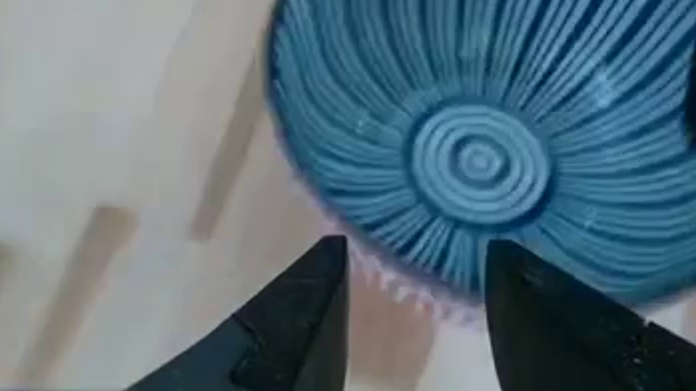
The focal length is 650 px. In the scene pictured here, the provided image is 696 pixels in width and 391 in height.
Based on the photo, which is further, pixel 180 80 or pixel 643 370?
pixel 180 80

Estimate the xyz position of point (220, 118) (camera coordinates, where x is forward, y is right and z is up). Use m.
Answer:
(0.245, -0.049, 0.030)

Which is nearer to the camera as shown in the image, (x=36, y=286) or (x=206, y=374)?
(x=206, y=374)

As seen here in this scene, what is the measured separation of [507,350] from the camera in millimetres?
94

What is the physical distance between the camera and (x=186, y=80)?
0.247 meters

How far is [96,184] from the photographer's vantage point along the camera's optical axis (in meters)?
0.241

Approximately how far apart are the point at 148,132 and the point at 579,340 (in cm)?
20.4

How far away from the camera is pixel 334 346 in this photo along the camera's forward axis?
3.63 inches

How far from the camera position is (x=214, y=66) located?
24.8 cm

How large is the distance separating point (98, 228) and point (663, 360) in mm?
213

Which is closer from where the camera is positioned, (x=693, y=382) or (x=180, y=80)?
(x=693, y=382)

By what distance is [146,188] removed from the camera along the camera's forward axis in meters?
0.241

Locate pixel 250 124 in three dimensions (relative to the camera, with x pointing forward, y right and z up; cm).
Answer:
(24.5, -3.7, 2.7)

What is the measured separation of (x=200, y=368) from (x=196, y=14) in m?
0.210

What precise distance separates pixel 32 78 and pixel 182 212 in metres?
0.078

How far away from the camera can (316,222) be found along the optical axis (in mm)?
242

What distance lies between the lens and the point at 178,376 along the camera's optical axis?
0.063m
